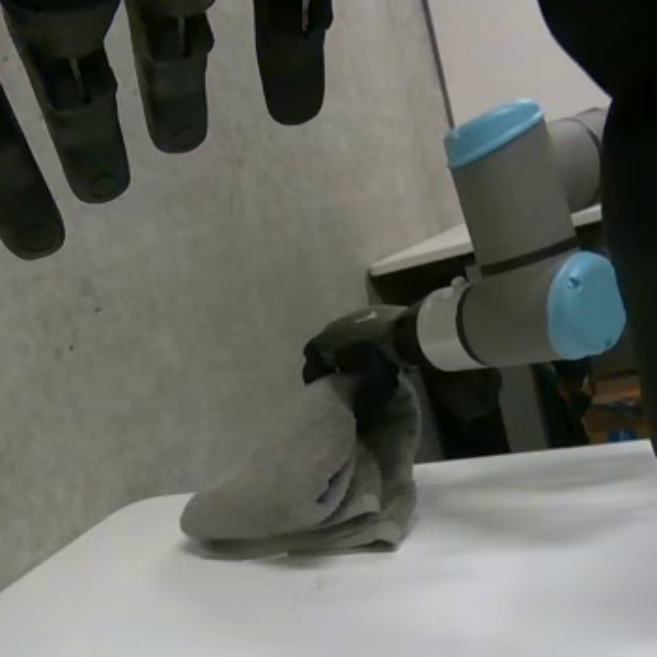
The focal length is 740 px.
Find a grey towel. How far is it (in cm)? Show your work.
Position in the image: (323, 484)
Edge pixels: (296, 403), (306, 552)
Size in the image = sqrt((306 - 296)^2 + (552 - 403)^2) = 149 px
Real size ≈ 12.4 cm
Distance = focal length * real size / size in the image = 740 * 12.4 / 149 = 61.6 cm
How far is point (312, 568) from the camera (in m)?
0.595
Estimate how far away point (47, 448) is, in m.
0.843
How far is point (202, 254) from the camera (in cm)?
116.3
